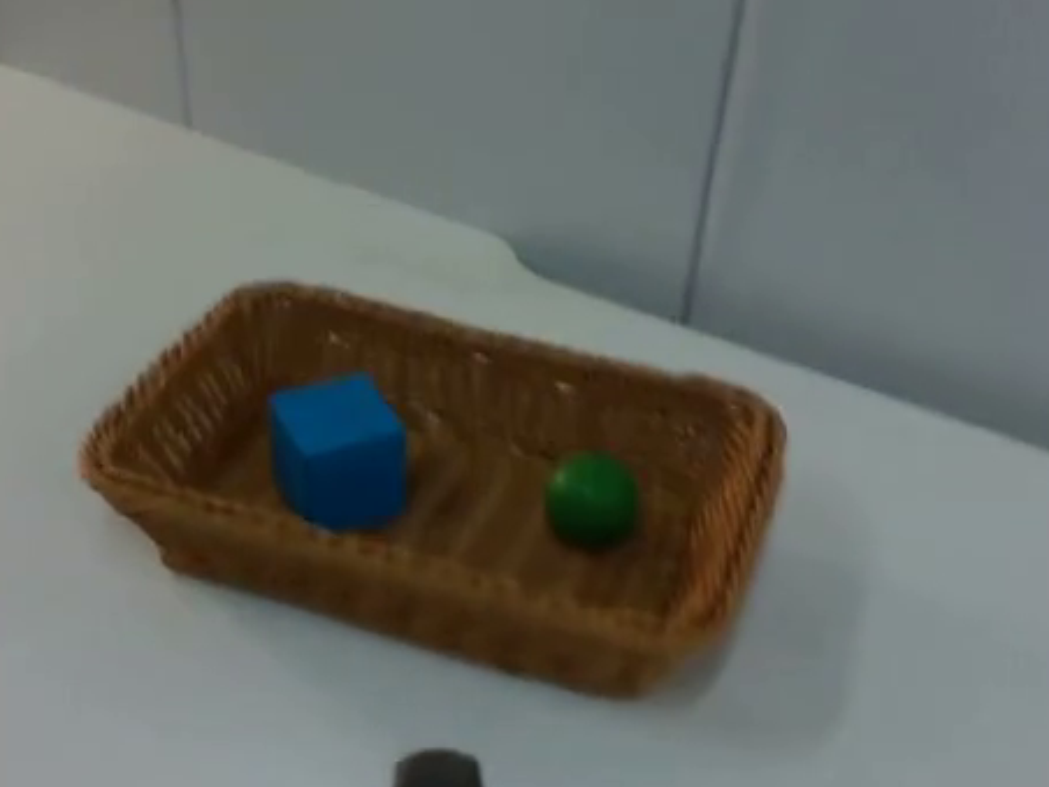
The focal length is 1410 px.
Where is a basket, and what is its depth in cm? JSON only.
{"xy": [469, 579], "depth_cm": 56.2}
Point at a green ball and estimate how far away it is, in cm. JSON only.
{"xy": [592, 491], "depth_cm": 63.0}
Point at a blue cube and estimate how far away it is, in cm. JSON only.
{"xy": [335, 432], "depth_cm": 63.1}
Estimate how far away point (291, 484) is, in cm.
65.2
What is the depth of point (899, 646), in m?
0.626
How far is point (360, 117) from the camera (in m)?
0.923
